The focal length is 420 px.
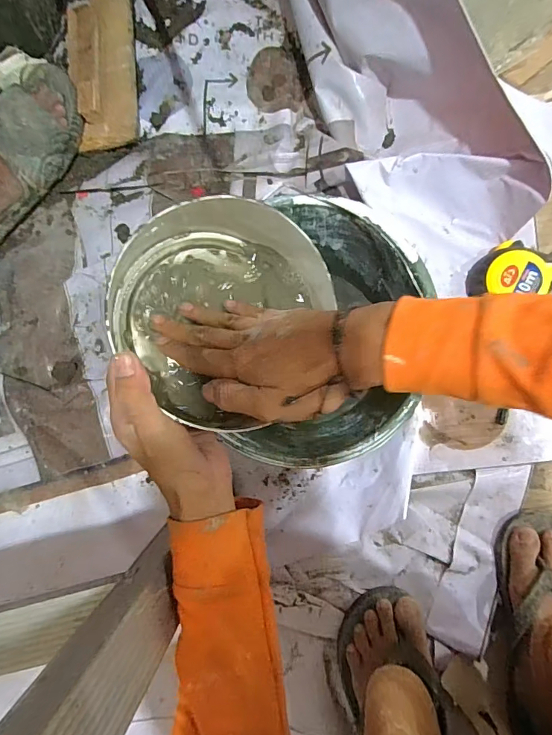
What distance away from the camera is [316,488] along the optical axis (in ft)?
1.679

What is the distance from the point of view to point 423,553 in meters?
0.501

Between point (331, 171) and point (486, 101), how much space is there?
17.3 centimetres

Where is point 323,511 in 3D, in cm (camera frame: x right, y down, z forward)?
(5.8, 17.5, 49.8)

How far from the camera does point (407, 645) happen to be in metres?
0.461

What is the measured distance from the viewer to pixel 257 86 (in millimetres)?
585

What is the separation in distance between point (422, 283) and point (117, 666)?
0.357 metres

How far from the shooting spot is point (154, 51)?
0.603 m

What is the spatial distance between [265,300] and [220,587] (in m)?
0.238

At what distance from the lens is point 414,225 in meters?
0.515

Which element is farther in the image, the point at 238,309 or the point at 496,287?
the point at 496,287

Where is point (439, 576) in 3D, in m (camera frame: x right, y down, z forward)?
(0.198, 0.253, 0.495)

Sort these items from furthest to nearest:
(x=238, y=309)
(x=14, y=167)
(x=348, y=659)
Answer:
1. (x=14, y=167)
2. (x=348, y=659)
3. (x=238, y=309)

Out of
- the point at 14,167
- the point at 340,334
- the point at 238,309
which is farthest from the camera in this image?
the point at 14,167

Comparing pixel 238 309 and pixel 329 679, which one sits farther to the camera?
pixel 329 679

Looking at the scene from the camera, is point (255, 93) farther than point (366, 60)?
Yes

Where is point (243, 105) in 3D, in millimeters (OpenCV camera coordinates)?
(-45, -364, 585)

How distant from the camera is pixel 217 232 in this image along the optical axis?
37.7cm

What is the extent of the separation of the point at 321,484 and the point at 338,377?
0.954 feet

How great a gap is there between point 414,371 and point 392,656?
1.317 feet

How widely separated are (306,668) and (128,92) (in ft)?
2.604

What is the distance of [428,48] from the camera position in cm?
44.3

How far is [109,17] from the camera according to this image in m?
0.590
